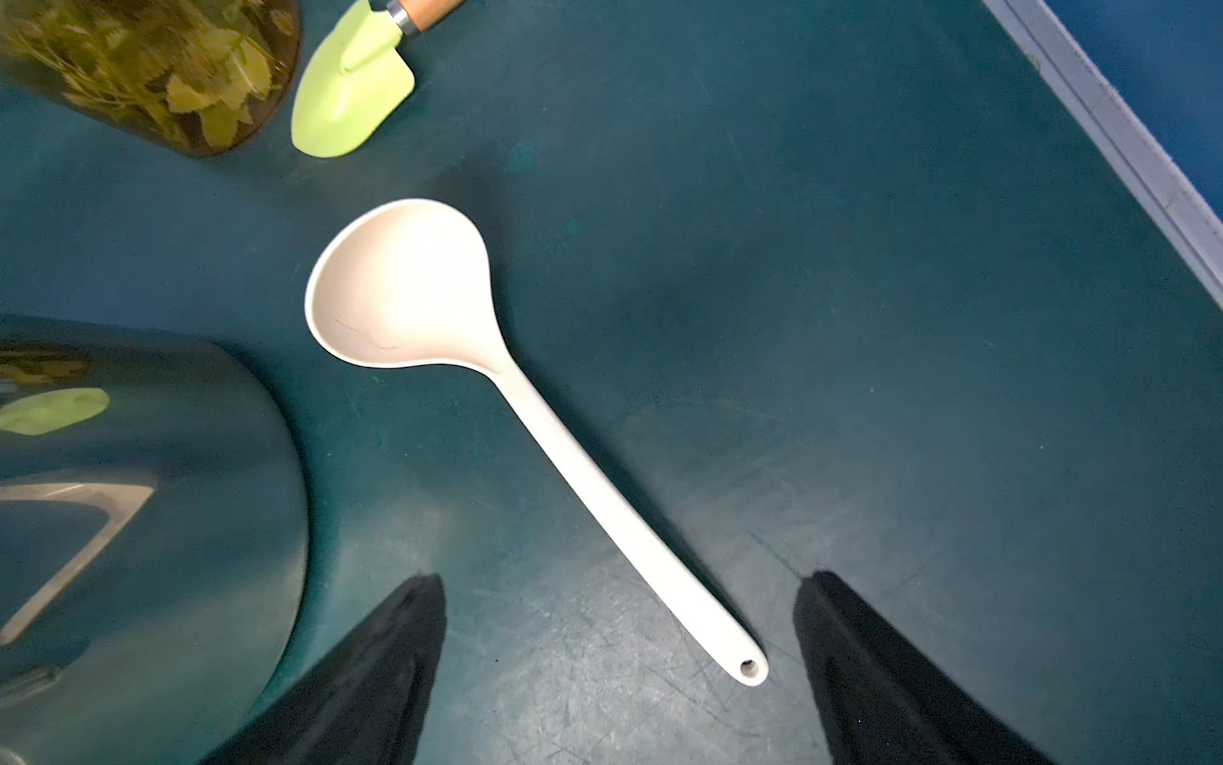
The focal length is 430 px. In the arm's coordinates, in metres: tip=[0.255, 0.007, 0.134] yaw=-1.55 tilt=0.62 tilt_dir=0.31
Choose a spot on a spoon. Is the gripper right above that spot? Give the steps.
Spoon: at (397, 291)
Spot straight below the gripper: (665, 501)
Offset right in the picture ≈ -0.134 m
Offset up in the picture ≈ 0.100 m
Picture right, in the arm's axes = (cos(yaw), sin(yaw)) = (cos(-1.55), sin(-1.55)) = (0.021, -1.000)
Picture up, in the arm's axes = (-sin(yaw), cos(yaw)) = (1.000, 0.021)
Move = offset right × picture right + offset up × picture up = -0.134 × (0.021, -1.000) + 0.100 × (1.000, 0.021) = (0.097, 0.136) m
Target = tip + move = (0.255, 0.007) + (0.097, 0.136) = (0.352, 0.143) m
Length of the move = √(0.097² + 0.136²) = 0.167 m
Lined up (within 0.02 m)? 0.167 ≥ 0.02, so no
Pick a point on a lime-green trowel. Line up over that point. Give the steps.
Lime-green trowel: at (358, 81)
Spot straight below the gripper: (665, 501)
Offset right in the picture ≈ -0.192 m
Offset up in the picture ≈ 0.239 m
Picture right, in the arm's axes = (cos(yaw), sin(yaw)) = (cos(-1.55), sin(-1.55)) = (0.021, -1.000)
Picture up, in the arm's axes = (-sin(yaw), cos(yaw)) = (1.000, 0.021)
Move = offset right × picture right + offset up × picture up = -0.192 × (0.021, -1.000) + 0.239 × (1.000, 0.021) = (0.235, 0.197) m
Target = tip + move = (0.255, 0.007) + (0.235, 0.197) = (0.490, 0.204) m
Length of the move = √(0.235² + 0.197²) = 0.307 m
Already lined up (within 0.02 m)? 0.307 ≥ 0.02, so no
